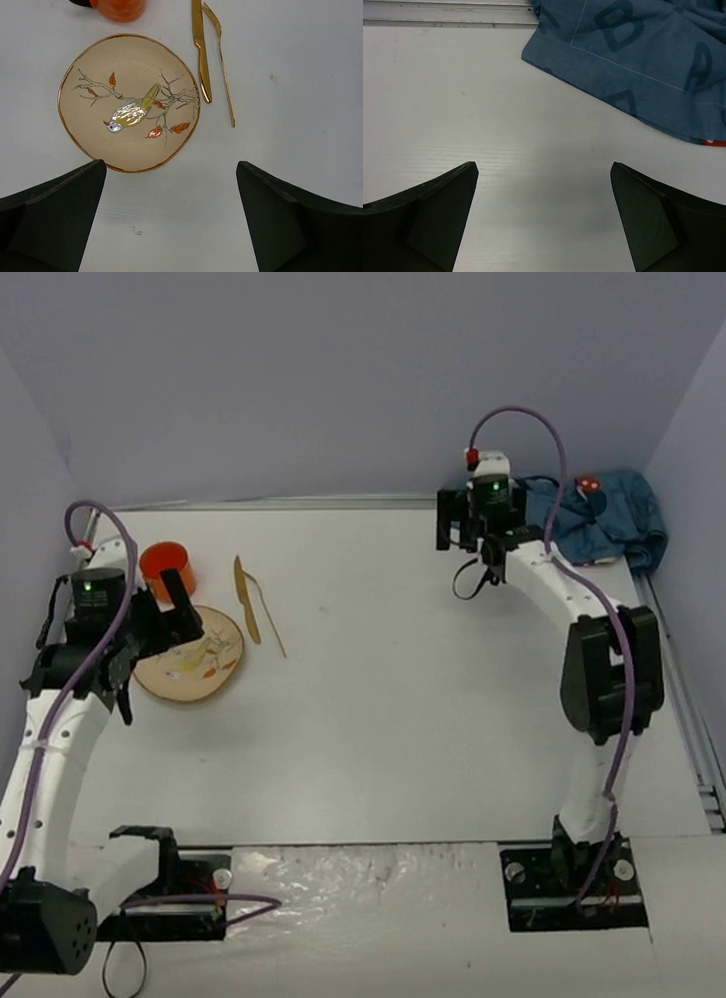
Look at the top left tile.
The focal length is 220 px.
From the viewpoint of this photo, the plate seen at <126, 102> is 0.339 metres away.
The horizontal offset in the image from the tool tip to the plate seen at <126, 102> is 0.075 metres left.
